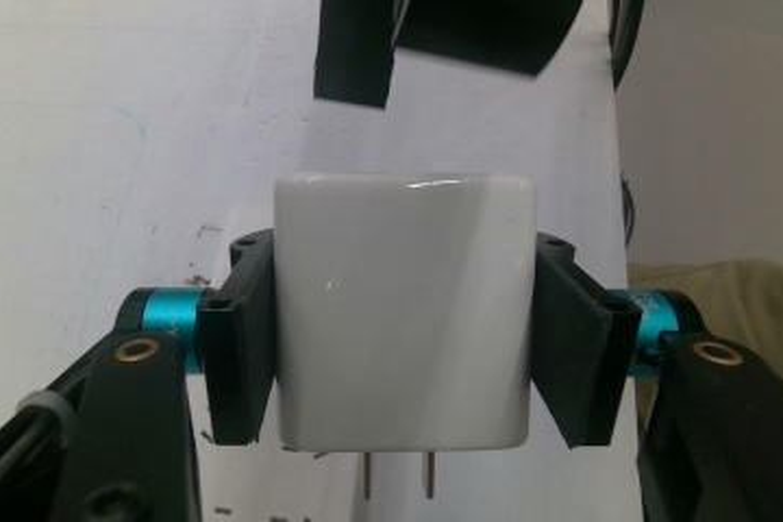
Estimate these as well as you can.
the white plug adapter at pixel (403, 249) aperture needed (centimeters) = 5
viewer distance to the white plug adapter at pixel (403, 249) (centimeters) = 9
